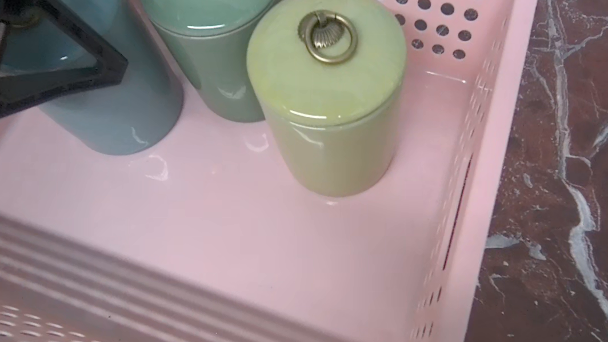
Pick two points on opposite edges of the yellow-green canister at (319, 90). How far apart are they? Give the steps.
Physical size ≈ 7.1 cm
Edges: (250, 82), (397, 99)
Size in the image = √((397 - 250)² + (99 - 82)²) = 148 px
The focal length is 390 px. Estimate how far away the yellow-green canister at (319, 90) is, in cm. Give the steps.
Depth = focal length · physical size / size in the image = 390 · 7.1 / 148 = 18.7 cm
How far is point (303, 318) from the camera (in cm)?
23.6
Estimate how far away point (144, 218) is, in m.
0.258
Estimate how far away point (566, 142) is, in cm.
27.1
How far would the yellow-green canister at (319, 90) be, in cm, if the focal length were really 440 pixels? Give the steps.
Depth = focal length · physical size / size in the image = 440 · 7.1 / 148 = 21.1 cm
